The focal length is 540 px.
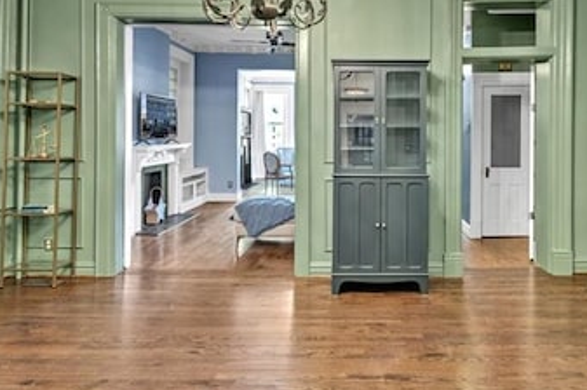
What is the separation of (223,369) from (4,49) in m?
3.56

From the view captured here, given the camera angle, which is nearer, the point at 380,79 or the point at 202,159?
the point at 380,79

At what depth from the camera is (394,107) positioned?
14.4 feet

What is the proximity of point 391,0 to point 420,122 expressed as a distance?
1190 millimetres

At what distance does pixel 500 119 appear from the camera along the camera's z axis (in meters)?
6.31

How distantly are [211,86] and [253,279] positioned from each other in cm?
588

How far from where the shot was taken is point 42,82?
5.03m

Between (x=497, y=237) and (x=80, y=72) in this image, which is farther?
(x=497, y=237)

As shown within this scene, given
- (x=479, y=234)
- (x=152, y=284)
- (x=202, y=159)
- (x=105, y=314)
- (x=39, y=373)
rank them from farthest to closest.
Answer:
(x=202, y=159) > (x=479, y=234) > (x=152, y=284) > (x=105, y=314) > (x=39, y=373)

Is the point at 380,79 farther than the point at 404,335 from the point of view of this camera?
Yes

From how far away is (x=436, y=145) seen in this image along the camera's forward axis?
15.5ft

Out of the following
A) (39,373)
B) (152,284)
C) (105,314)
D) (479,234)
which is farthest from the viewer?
(479,234)

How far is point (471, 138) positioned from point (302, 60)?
2.74 m

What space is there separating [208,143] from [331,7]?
19.1 ft

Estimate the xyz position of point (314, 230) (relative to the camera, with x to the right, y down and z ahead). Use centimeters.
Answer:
(21, 31, 493)

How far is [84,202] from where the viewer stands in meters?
5.13

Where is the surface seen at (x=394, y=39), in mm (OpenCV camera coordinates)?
(914, -1406, 4662)

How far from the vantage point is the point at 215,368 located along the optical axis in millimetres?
3119

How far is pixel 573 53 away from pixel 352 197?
244 centimetres

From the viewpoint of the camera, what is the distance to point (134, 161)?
7.05 meters

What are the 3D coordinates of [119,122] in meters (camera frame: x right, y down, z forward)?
(-1.57, -0.68, 5.14)

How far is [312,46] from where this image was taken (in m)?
4.76

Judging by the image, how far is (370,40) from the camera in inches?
184
